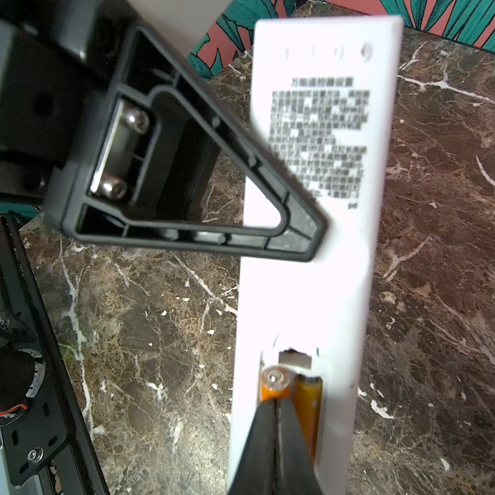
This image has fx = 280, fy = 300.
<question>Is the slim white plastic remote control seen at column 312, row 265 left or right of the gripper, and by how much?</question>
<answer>Should be 15 millimetres to the right.</answer>
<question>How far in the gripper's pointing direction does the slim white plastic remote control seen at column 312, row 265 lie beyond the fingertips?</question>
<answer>Approximately 22 millimetres.</answer>
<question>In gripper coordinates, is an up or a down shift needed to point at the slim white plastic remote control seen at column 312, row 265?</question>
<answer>Shift up.</answer>
